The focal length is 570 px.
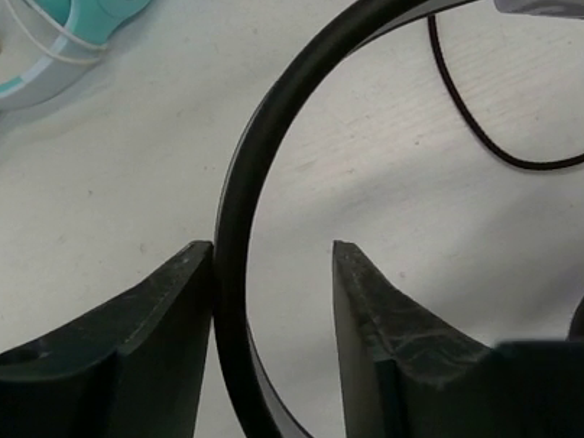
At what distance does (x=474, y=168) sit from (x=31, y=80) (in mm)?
238

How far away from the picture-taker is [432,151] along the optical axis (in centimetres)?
30.6

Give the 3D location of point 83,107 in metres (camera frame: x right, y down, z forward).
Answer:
(-0.122, -0.065, 0.328)

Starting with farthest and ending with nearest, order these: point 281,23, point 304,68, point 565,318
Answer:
point 281,23, point 565,318, point 304,68

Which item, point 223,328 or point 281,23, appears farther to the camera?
point 281,23

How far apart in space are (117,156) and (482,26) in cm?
21.7

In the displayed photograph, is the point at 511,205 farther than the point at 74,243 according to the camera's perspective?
No

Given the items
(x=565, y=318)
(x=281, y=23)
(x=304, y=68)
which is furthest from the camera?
(x=281, y=23)

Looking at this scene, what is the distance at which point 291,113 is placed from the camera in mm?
119

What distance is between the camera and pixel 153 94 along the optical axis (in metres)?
0.324

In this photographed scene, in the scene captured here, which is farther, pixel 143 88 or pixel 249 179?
pixel 143 88

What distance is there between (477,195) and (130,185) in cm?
19.3

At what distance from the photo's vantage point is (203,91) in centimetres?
32.1

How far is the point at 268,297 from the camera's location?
0.314m

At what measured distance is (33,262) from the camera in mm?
329

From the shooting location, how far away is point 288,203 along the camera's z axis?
0.314 metres

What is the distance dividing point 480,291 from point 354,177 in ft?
0.295

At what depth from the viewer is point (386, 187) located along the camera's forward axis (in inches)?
12.15

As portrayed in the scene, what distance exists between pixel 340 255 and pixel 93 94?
0.246 m

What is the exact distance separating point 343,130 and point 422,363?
9.82 inches

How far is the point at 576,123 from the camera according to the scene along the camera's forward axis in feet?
0.980

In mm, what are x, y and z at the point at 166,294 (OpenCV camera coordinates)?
(-23, 14, 105)

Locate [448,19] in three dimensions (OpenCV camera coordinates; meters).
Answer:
(0.087, -0.110, 0.307)
